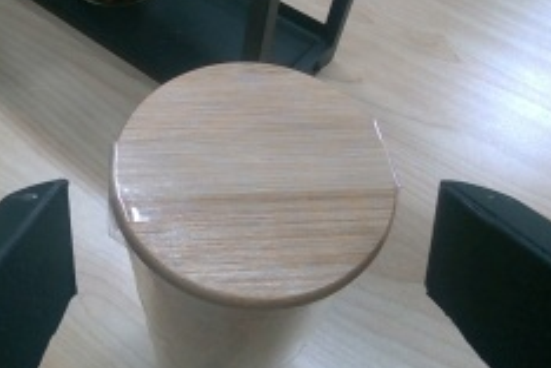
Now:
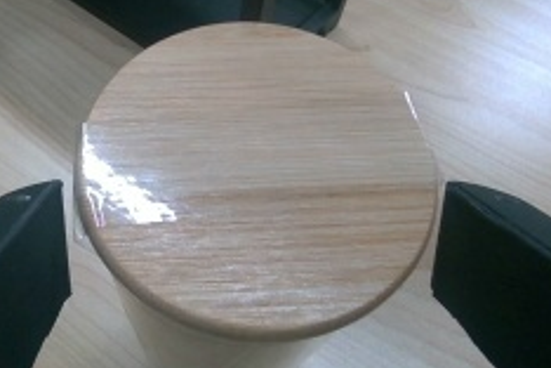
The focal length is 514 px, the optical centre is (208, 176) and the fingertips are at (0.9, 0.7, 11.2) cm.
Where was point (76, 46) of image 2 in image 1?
[92, 78]
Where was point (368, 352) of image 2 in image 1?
[359, 358]
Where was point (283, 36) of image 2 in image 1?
[276, 73]
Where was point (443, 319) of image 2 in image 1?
[431, 327]
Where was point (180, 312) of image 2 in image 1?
[192, 285]
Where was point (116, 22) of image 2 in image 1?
[130, 56]
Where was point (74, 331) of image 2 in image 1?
[89, 336]
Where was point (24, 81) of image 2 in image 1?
[45, 110]
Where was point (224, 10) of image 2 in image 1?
[228, 46]
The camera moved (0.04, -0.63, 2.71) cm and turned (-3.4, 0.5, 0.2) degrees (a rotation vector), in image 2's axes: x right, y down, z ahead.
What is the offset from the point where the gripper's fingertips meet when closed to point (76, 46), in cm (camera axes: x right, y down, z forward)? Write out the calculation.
Same point in image 1: (92, 78)
Lens distortion: small
With the camera's turn undone = (92, 78) rotated by (3.4, -0.5, -0.2) degrees = (85, 46)
Parallax in x = 85 − 76 = 9 px, too small to triangulate
Depth by eye ≈ 34.3 cm
Right of the camera = (x − centre x) × depth / focal length = (76 − 208) × 34.3 / 514 = -8.8 cm
Down from the camera = (y − centre y) × depth / focal length = (46 − 176) × 34.3 / 514 = -8.7 cm
From the fingertips = (right, down, depth) − fingertips = (-8.8, -8.7, 34.3) − (0.9, 0.7, 11.2) = (-9.7, -9.4, 23.1) cm
Between the fingers? no
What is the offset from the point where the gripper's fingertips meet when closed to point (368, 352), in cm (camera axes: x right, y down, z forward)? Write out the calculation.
Same point in image 1: (359, 358)
Lens distortion: small
With the camera's turn undone = (359, 358) rotated by (3.4, -0.5, -0.2) degrees = (352, 323)
Parallax in y = 323 − 352 = -29 px
Pixels from centre = 323 − 176 = 147 px
Depth = (focal length × move down − pixels from centre × move ahead) / parallax = (514 × (-0.63) − 147 × 2.71) / (-29) = (-323.82 − 398.37) / (-29) = -722.19 / (-29) = 24.9 cm
Right of the camera = (x − centre x) × depth / focal length = (368 − 208) × 24.9 / 514 = 7.8 cm
Down from the camera = (y − centre y) × depth / focal length = (352 − 176) × 24.9 / 514 = 8.5 cm
From the fingertips = (right, down, depth) − fingertips = (7.8, 8.5, 24.9) − (0.9, 0.7, 11.2) = (6.9, 7.8, 13.7) cm
Between the fingers? no
